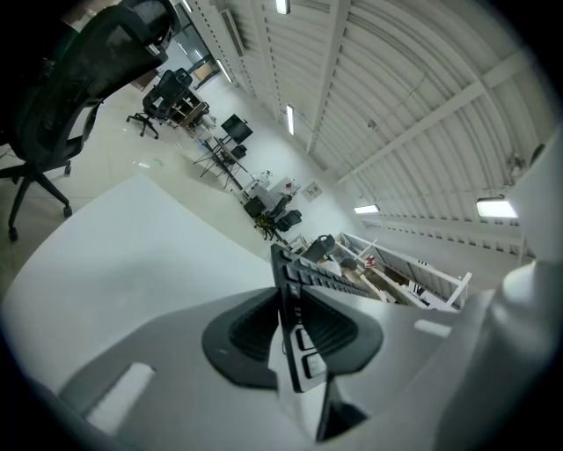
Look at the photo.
<question>What distance is point x=313, y=214 from the camera at in meters?</question>
<answer>Approximately 4.18 meters.</answer>
<question>What's the as-the-crow-flies distance from point x=205, y=299 to point x=305, y=224 in meters?</question>
<answer>Approximately 4.06 meters.</answer>
<question>Point x=362, y=178 or point x=205, y=299: which one is nearer the camera?</question>
<answer>Point x=205, y=299.</answer>
<question>Work out which of point x=163, y=244 and point x=381, y=227 is closer to the camera.</question>
<answer>Point x=163, y=244.</answer>
<question>Estimate the distance between the camera and point x=305, y=224. [meters]</question>
<answer>Approximately 4.18 meters.</answer>
<question>Tell me how far into the scene point x=202, y=173 sits, measured from the camera. [meters]</question>
<answer>Approximately 2.51 meters.</answer>
<question>I'd like to know the distance between point x=362, y=178 and point x=163, y=244. [meters]</question>
<answer>Approximately 3.73 meters.</answer>
